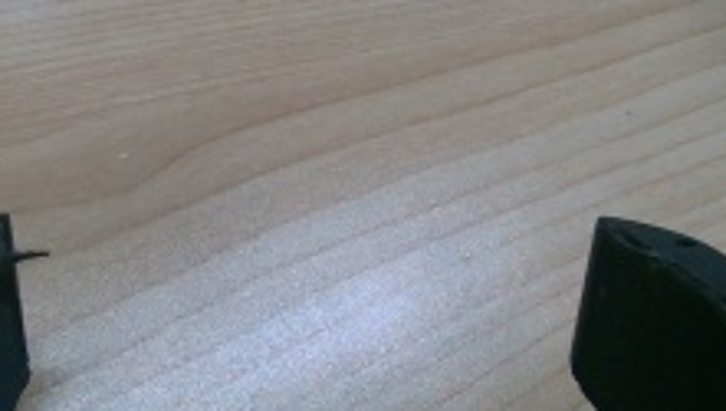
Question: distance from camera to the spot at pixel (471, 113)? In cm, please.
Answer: 16.7

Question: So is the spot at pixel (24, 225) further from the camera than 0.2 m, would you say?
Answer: no

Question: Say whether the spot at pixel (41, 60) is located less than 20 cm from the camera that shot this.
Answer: yes

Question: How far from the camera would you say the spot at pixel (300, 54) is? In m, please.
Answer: 0.161

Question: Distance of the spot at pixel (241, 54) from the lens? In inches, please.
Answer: 6.1

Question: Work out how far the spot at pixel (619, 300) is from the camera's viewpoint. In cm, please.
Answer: 9.6

